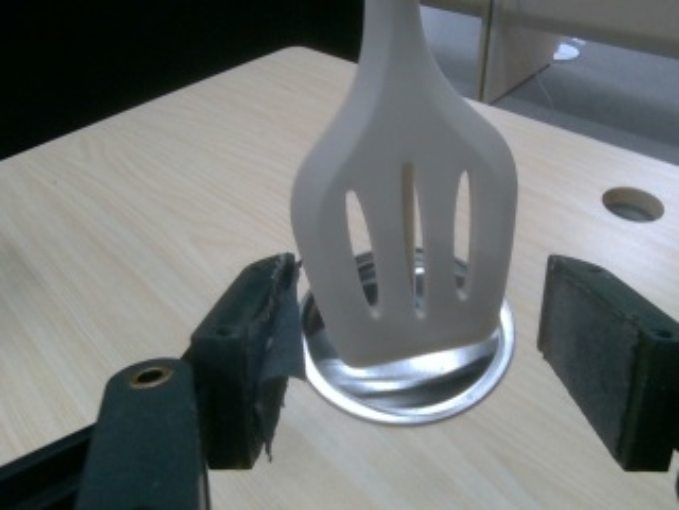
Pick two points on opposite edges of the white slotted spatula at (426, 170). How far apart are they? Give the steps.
Actual size: about 7.2 cm
Edges: (291, 200), (507, 153)
Apparent size = sqrt((507 - 291)^2 + (200 - 153)^2) = 221 px
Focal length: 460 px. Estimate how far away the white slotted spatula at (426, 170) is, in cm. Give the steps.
Depth = focal length * actual size / apparent size = 460 * 7.2 / 221 = 15.0 cm
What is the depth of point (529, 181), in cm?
42.6
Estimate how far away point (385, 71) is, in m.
0.128
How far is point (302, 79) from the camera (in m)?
0.613
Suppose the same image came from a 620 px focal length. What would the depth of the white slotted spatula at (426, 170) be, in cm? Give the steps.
Depth = focal length * actual size / apparent size = 620 * 7.2 / 221 = 20.2 cm
